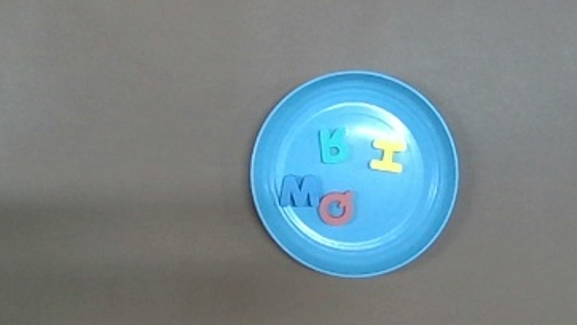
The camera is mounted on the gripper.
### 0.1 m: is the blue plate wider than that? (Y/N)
Y

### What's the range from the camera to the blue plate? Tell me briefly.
Roughly 0.608 m.

